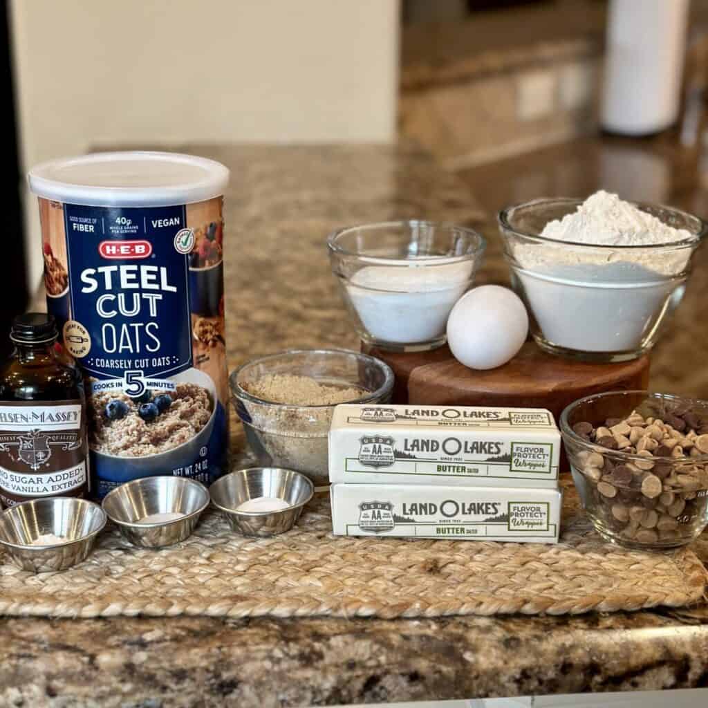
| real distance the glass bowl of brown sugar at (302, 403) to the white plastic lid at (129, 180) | 0.158 m |
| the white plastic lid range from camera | 0.844 m |
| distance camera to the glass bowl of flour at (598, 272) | 0.908 m |
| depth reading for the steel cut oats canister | 0.827 m |
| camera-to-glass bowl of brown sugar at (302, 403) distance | 0.890 m |
